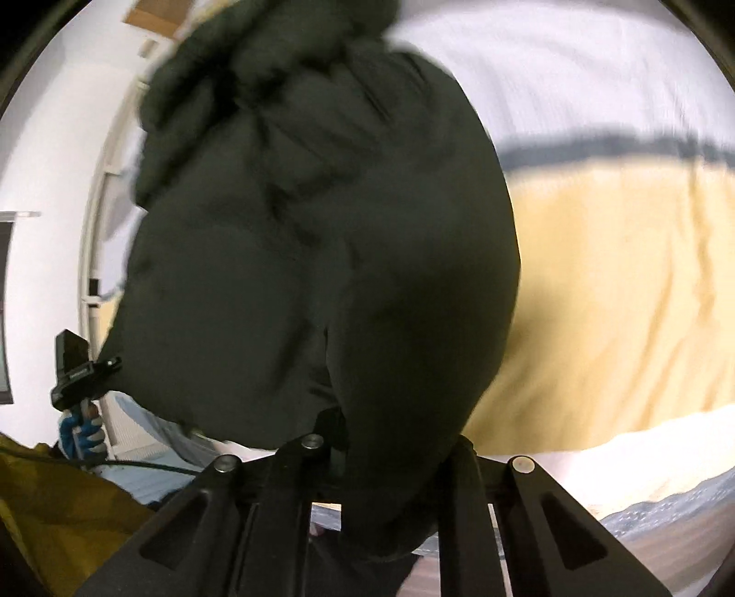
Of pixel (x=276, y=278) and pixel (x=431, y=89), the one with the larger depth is pixel (x=276, y=278).
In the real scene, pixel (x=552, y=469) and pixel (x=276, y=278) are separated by 23.5 centimeters, point to point.
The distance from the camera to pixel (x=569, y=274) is 13.3 centimeters.
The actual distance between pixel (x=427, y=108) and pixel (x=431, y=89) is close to 1.7 centimeters.
